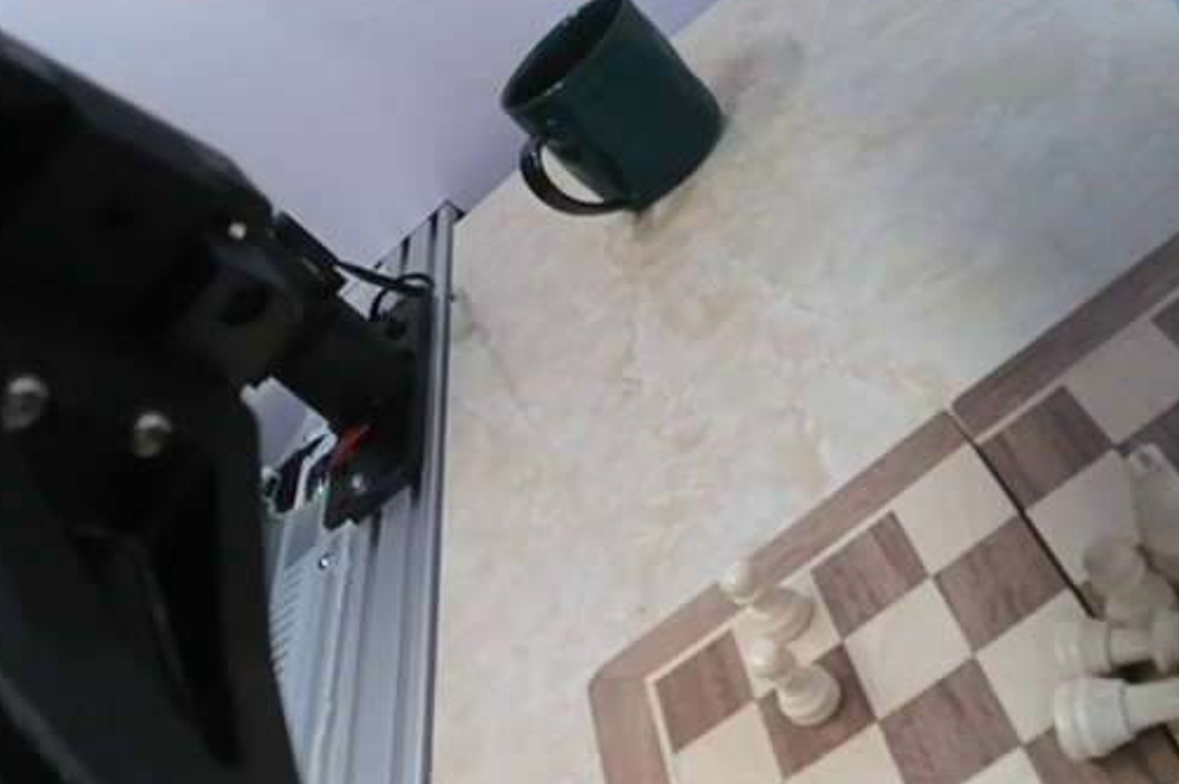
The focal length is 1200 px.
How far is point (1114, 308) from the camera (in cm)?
30.3
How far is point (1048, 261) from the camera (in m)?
0.369
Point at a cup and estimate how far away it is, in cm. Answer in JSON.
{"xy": [604, 95], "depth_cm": 56.9}
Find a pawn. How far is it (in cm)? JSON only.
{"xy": [780, 611], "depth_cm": 32.7}
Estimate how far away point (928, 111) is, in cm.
47.1
